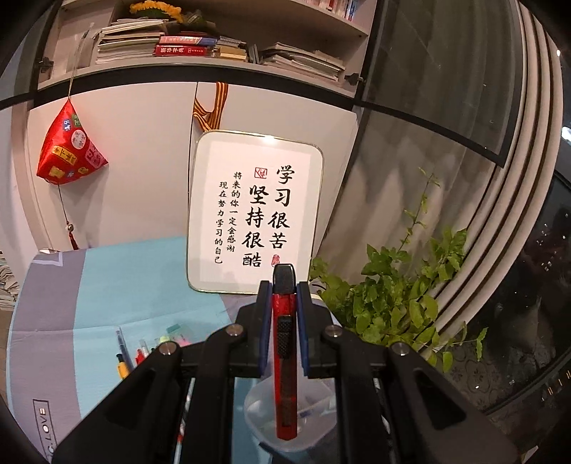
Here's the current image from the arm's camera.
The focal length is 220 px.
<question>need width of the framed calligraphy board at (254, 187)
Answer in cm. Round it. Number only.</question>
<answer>19</answer>
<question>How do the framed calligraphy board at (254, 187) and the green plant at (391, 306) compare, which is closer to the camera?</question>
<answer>framed calligraphy board</answer>
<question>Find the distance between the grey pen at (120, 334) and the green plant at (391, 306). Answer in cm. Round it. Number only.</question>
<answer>62</answer>
